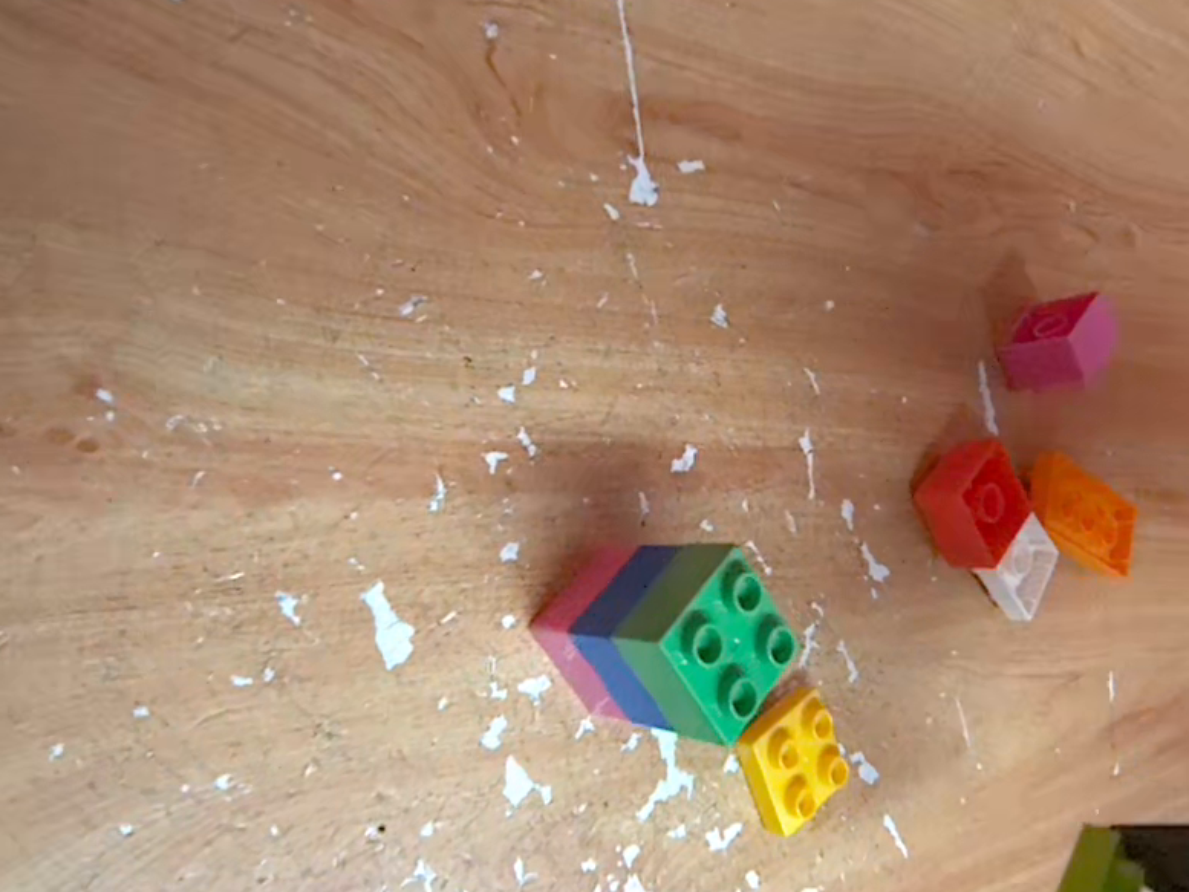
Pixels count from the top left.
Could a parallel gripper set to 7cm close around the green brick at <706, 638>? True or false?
True.
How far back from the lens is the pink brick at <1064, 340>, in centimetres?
38.1
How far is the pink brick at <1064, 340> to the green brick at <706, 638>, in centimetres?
22.1
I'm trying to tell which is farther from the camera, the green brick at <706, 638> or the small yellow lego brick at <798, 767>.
small yellow lego brick
